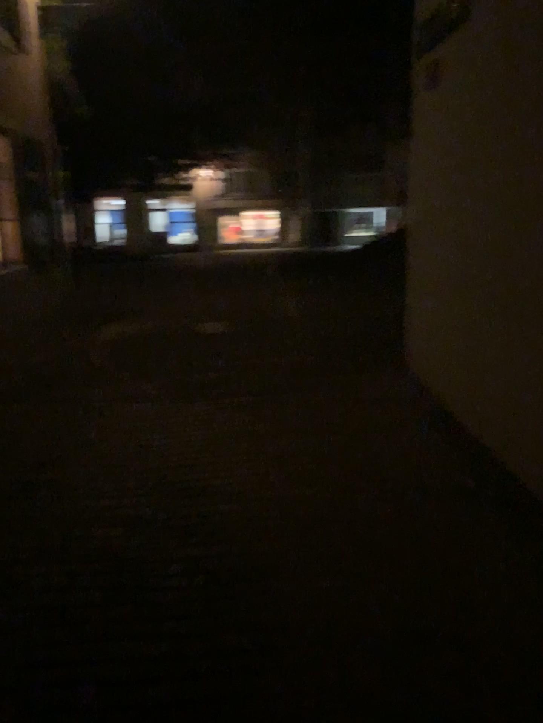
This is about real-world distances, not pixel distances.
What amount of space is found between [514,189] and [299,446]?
1.91 metres

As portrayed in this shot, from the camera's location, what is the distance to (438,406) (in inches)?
163

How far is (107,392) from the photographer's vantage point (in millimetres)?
4812

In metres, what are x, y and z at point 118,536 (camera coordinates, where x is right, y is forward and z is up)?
(-0.70, 2.82, -0.85)

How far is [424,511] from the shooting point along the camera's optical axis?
289 centimetres

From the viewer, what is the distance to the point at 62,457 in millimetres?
3672

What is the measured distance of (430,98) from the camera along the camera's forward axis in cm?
373

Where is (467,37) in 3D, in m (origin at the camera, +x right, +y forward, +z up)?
(1.01, 3.11, 1.62)

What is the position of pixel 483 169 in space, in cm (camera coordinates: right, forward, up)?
(104, 295, 90)

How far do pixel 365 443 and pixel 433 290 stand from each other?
1060 millimetres

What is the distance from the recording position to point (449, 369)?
3.53m

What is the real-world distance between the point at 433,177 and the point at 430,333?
981mm

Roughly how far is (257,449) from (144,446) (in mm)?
723

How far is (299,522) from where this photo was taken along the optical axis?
113 inches

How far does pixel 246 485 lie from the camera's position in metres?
3.27

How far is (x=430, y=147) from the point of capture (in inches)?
150
